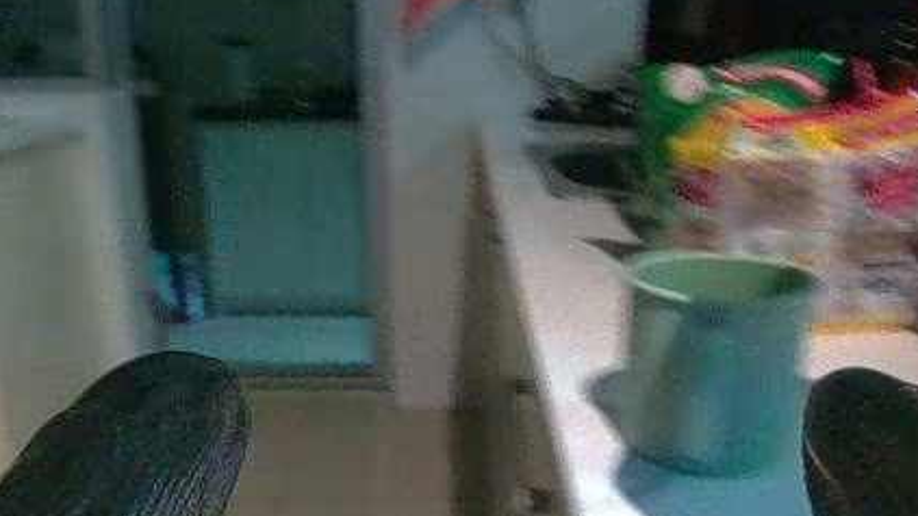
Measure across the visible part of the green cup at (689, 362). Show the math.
True size: about 7.0 cm
Edge pixels: (629, 357), (797, 371)
Size in pixels = sqrt((797 - 629)^2 + (371 - 357)^2) = 169 px
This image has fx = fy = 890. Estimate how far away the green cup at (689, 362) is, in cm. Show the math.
Distance = focal length * true size / size in pixels = 890 * 7.0 / 169 = 36.9 cm
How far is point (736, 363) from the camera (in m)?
0.359
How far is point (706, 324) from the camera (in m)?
0.355
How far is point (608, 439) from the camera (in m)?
0.420
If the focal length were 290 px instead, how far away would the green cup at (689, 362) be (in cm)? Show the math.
Distance = focal length * true size / size in pixels = 290 * 7.0 / 169 = 12.0 cm
